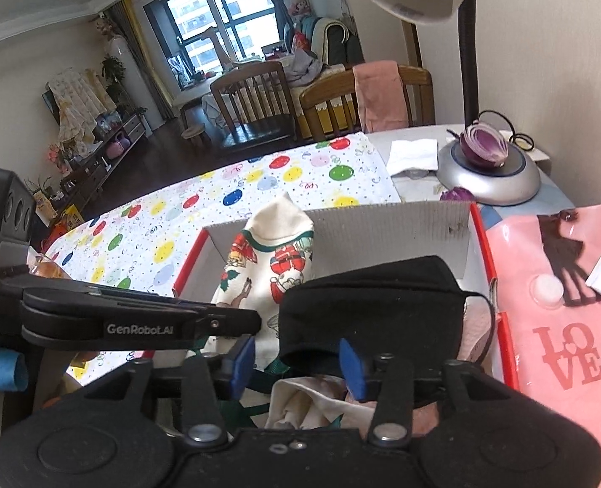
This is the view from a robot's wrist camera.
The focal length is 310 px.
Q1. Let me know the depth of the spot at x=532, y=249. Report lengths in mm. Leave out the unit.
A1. 294

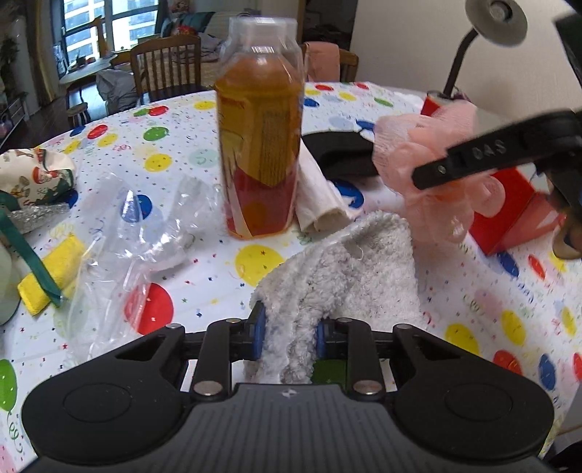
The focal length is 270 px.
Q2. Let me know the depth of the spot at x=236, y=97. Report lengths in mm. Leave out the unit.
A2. 158

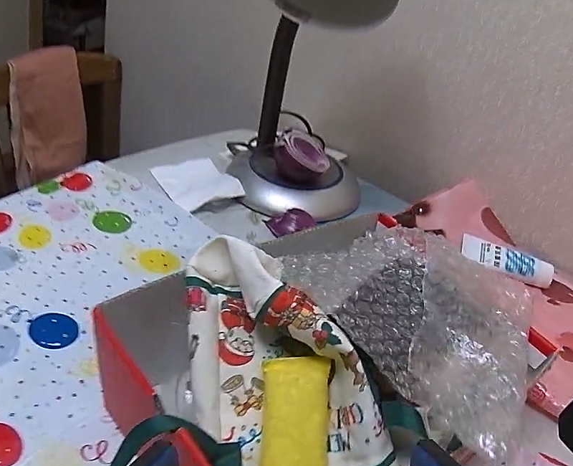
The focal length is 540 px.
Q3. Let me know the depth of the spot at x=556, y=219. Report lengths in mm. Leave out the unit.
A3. 680

